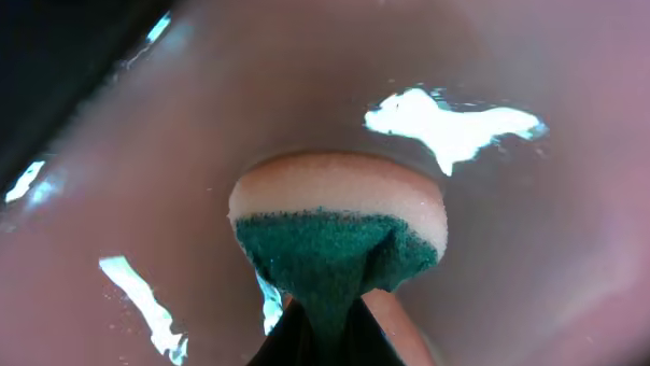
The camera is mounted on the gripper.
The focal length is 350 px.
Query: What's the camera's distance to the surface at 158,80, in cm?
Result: 9 cm
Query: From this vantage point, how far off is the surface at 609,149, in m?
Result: 0.10 m
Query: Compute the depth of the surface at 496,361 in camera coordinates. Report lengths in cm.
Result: 11 cm
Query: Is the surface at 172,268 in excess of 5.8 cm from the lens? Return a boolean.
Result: true
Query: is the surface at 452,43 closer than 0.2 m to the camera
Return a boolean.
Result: true
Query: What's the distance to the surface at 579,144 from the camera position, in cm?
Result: 10 cm
